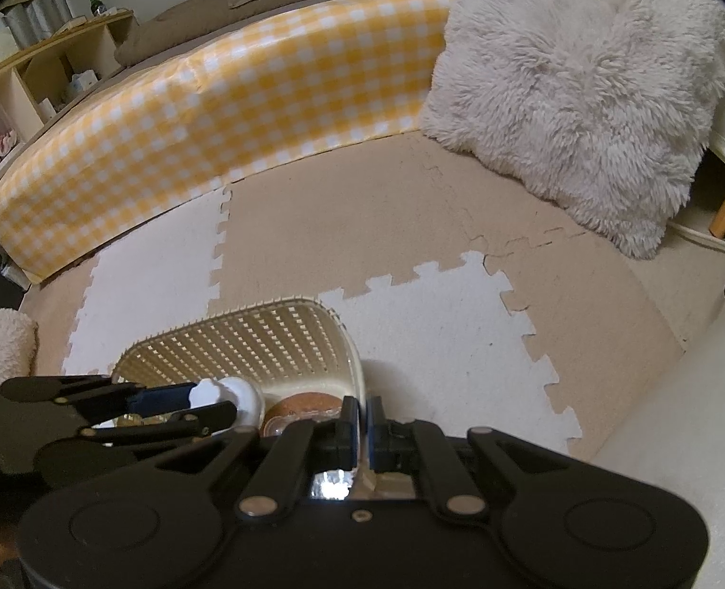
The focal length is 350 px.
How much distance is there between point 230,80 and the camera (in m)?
0.379

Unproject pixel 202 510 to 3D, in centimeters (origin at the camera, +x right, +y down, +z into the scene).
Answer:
(-2.7, 3.6, 4.7)

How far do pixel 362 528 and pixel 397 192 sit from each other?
1.333 feet

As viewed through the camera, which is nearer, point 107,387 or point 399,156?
point 107,387

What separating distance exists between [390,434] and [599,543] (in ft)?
0.223

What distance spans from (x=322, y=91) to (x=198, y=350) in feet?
1.258

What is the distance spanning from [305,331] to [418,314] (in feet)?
0.368

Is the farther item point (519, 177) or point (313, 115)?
point (313, 115)

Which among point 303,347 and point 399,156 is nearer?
point 303,347

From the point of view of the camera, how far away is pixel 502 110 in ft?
1.069

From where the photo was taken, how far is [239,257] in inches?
16.09

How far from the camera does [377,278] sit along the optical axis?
13.47 inches

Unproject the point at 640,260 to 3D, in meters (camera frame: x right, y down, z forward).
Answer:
(0.296, -0.042, 0.291)

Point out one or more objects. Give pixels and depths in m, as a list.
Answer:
- floor mat (434, 329): 0.295 m

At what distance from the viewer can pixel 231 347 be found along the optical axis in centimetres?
24.7

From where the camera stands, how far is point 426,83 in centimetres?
45.7

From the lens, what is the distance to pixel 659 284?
26.9 centimetres

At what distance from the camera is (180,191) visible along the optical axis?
51.0 centimetres
